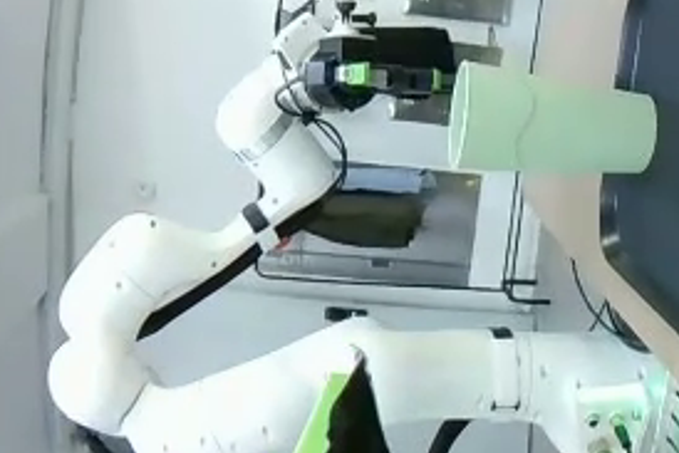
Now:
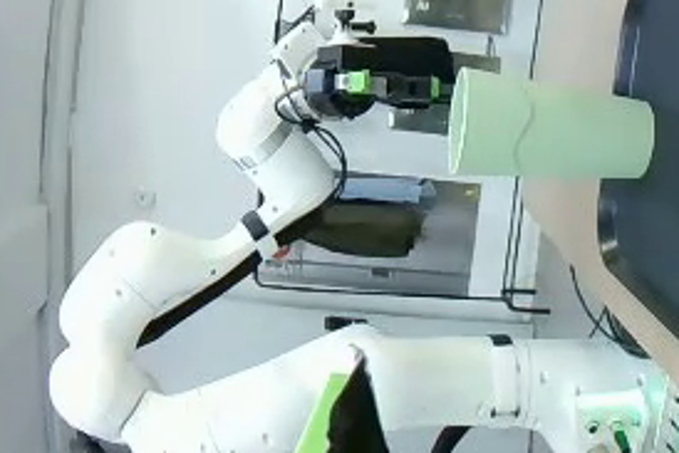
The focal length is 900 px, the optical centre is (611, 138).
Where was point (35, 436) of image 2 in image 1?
[35, 428]
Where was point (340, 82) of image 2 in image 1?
[341, 75]
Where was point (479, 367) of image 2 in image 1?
[479, 360]
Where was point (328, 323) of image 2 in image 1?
[328, 313]
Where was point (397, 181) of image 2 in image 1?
[398, 172]
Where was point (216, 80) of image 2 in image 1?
[217, 70]
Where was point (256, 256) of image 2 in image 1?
[257, 248]
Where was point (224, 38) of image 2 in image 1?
[224, 28]
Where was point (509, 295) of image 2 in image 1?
[509, 286]
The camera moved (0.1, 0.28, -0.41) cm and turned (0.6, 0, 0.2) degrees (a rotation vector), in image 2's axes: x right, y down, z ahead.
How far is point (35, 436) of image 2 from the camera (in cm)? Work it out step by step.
Same point in image 1: (35, 428)
Lens distortion: too large to triangulate
Estimated depth ≈ 347.4 cm
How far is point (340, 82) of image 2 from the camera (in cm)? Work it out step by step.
Same point in image 1: (341, 75)
Lens distortion: too large to triangulate
Estimated depth ≈ 98.3 cm
